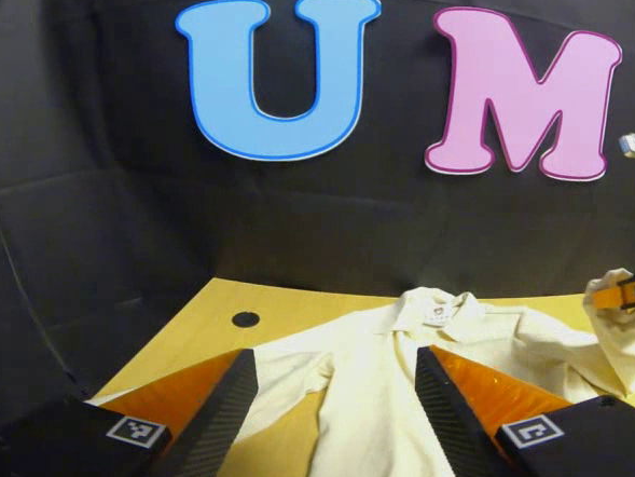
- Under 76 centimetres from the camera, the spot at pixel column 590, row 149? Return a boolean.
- True
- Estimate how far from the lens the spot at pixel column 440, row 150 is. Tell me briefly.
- 51 centimetres.
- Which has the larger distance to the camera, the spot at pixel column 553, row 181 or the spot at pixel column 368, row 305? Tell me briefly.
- My answer is the spot at pixel column 368, row 305.
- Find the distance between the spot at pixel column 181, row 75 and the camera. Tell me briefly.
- Looks like 49 centimetres.
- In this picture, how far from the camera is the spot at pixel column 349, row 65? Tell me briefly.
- Roughly 45 centimetres from the viewpoint.
